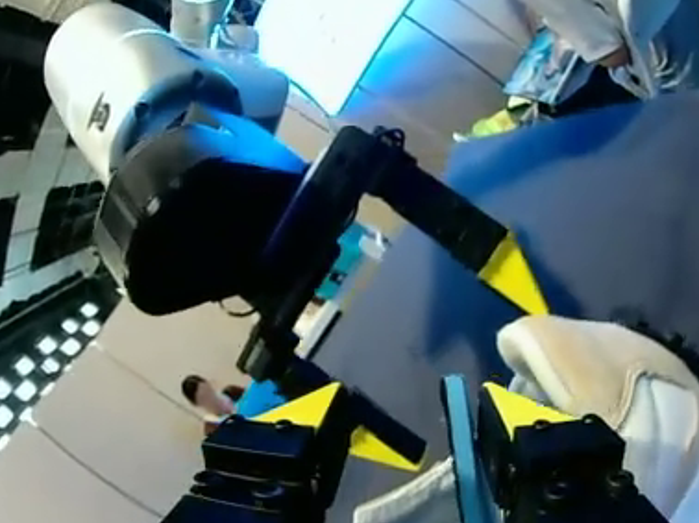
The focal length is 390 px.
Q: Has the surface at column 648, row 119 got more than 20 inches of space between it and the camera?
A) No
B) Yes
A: A
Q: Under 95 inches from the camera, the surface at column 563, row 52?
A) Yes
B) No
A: A
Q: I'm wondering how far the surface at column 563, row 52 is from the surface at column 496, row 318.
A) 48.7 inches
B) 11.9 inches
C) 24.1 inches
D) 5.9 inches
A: A
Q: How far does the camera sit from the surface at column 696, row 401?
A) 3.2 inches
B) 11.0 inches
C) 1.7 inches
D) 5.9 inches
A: A
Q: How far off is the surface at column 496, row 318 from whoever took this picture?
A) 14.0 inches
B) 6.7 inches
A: A
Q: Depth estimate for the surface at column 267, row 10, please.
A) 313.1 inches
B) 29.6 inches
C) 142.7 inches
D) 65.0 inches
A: D
